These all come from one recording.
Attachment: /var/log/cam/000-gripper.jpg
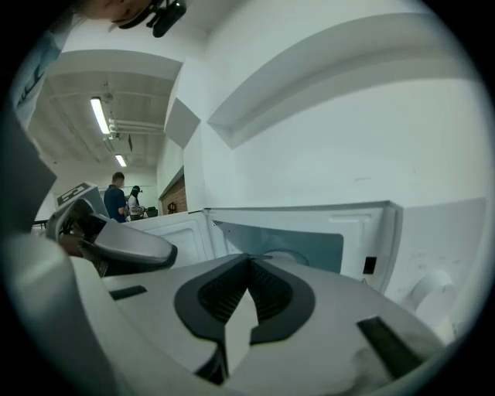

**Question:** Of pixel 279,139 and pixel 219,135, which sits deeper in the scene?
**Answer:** pixel 219,135

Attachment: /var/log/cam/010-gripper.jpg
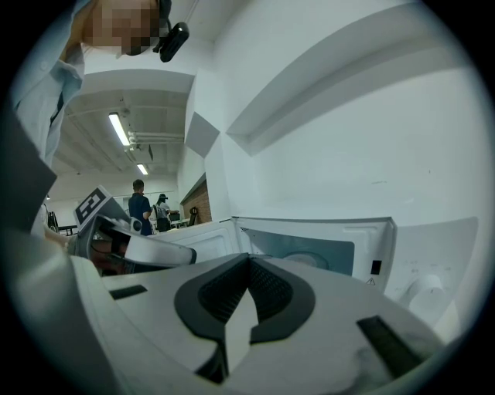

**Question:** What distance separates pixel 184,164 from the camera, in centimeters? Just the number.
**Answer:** 237.9

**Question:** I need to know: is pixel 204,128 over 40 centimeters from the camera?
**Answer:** Yep.

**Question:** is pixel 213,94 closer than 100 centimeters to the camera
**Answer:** Yep.

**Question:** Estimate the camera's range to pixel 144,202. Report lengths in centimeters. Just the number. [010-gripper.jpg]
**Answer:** 124.8

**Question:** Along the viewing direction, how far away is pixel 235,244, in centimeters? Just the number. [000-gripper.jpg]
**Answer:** 35.9

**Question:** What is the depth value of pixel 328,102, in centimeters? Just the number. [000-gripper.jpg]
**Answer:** 28.2

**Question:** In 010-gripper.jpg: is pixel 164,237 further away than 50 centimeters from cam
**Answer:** Nope.

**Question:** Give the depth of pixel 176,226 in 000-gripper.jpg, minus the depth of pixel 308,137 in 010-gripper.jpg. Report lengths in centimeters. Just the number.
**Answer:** -16.3

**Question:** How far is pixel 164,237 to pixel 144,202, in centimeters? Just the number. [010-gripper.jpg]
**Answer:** 156.3

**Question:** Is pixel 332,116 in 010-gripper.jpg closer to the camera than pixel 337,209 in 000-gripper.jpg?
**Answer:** Nope.

